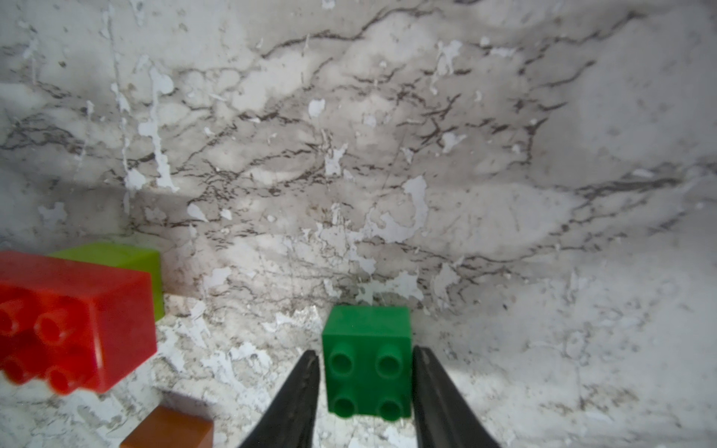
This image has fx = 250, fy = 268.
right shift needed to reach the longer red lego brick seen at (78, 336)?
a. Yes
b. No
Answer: b
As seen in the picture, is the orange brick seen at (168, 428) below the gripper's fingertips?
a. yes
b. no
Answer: a
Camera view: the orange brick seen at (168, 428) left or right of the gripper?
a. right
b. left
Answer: b
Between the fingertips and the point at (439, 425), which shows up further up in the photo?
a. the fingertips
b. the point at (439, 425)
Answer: a
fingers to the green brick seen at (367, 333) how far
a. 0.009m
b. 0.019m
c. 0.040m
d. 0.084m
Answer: b
